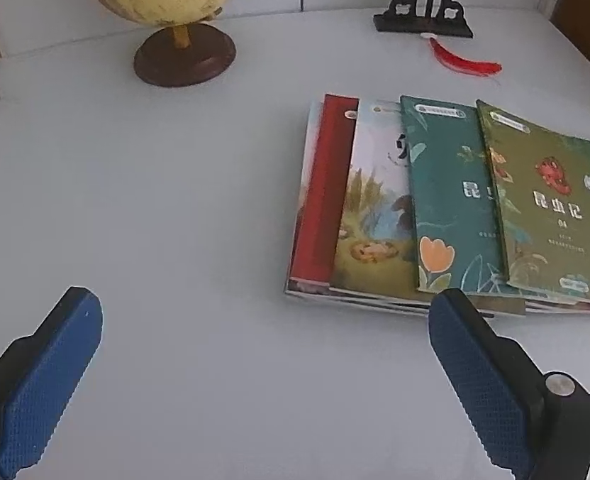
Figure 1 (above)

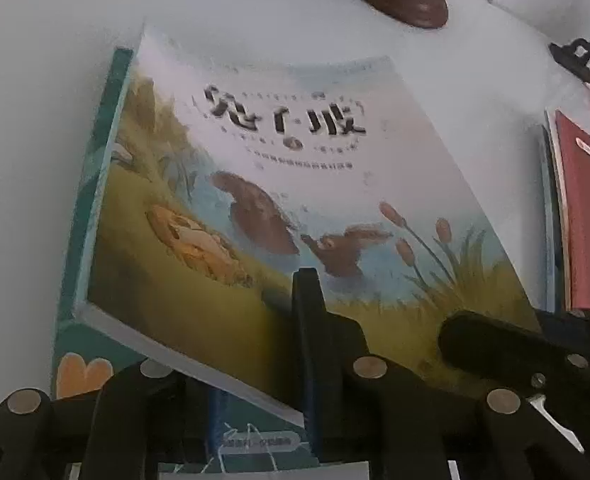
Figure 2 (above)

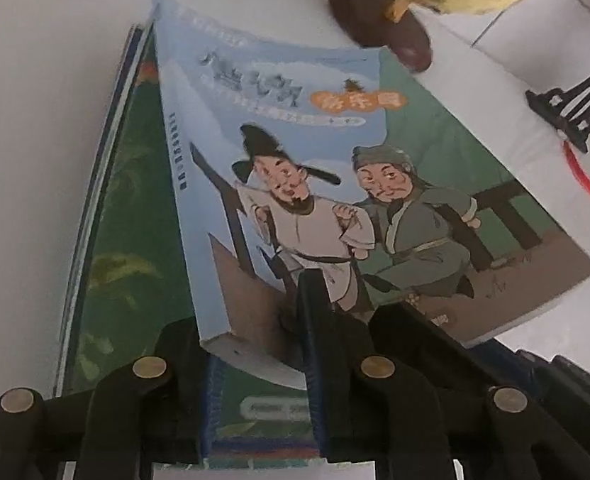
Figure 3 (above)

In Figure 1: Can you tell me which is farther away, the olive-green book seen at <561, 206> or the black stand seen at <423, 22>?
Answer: I think the black stand.
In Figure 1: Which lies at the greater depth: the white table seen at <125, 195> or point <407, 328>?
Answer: My answer is the white table seen at <125, 195>.
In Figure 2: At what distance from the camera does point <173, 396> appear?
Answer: Its depth is about 79mm.
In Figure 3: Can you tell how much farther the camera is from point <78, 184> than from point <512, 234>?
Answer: It's 61mm deeper.
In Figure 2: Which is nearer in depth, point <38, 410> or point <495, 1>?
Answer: Point <38, 410> is closer.
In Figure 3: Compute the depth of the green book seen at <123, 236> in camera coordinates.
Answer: 159mm or so.
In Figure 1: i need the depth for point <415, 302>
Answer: Depth: 326mm.
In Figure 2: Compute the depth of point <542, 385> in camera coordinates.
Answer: Roughly 111mm from the viewpoint.
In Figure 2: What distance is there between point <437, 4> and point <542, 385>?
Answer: approx 413mm
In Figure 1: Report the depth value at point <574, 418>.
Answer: 66mm.
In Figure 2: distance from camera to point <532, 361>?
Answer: It's roughly 118mm from the lens.
